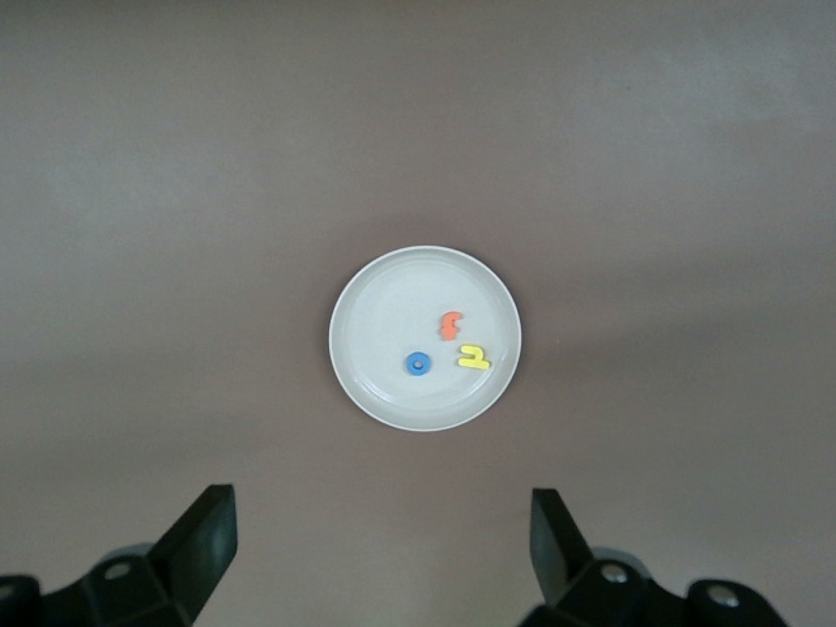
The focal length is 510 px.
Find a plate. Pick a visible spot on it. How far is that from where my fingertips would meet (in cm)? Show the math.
Where the fingertips would meet: at (387, 499), depth ≈ 16.4 cm
Plate: at (425, 333), depth ≈ 54.0 cm
Forward = object depth - fingertip depth = 54.0 - 16.4 = 37.6 cm
Right of the fingertips ≈ 1.5 cm
Down from the fingertips ≈ -4.0 cm
Total distance = √(forward² + right² + down²) = √(37.6² + 1.5² + (-4.0)²) = 37.8 cm
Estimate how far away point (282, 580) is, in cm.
60.4
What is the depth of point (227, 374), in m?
0.547
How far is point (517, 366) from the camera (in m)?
0.553
